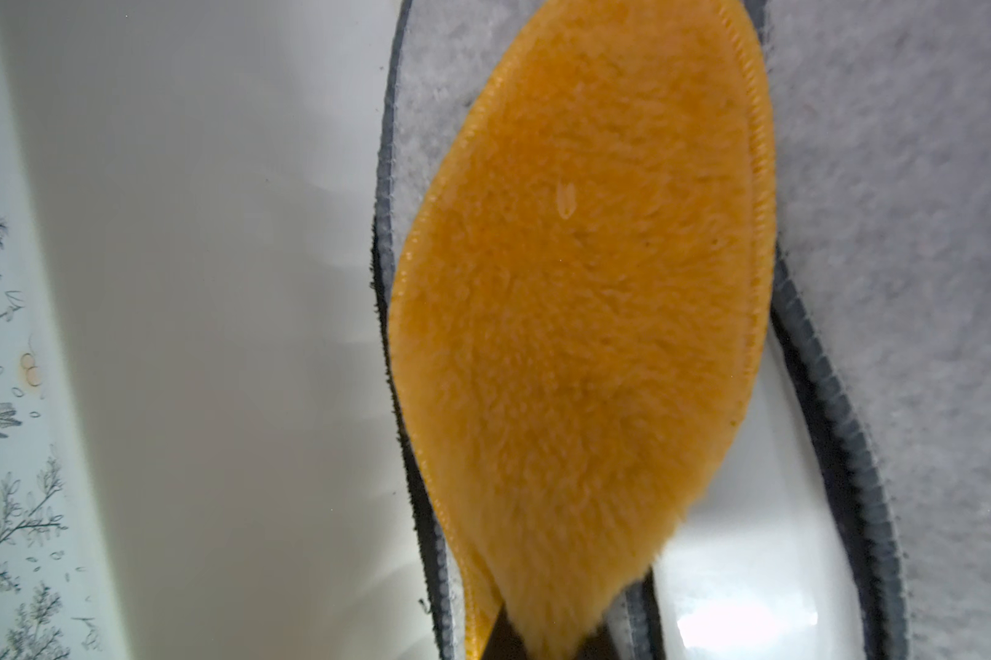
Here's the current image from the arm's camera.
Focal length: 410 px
range to the grey insole at 940,316 from gripper tips (m) = 0.10
